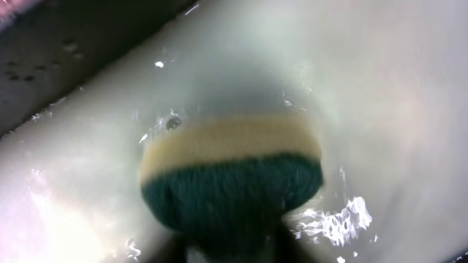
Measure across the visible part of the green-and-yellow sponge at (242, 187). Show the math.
Physical size ≈ 6.5 cm
Edges: (147, 203), (322, 174)
Size in the image = √((322 - 147)² + (203 - 174)²) = 177 px
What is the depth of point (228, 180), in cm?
7.8
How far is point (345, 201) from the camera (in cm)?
10.7
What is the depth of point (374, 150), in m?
0.101
